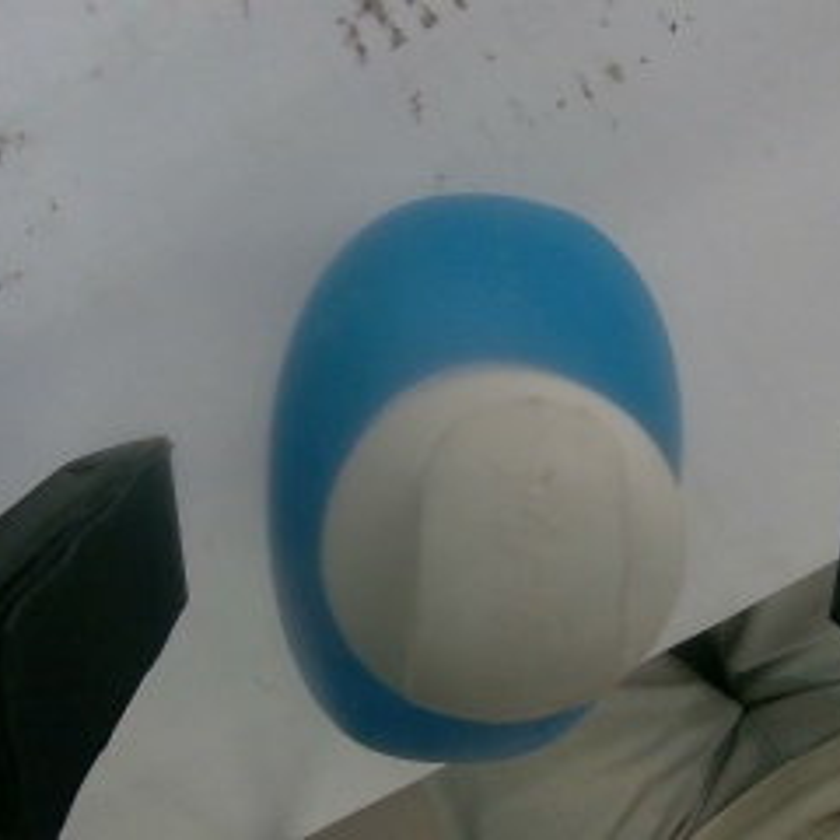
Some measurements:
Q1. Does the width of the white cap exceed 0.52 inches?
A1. Yes.

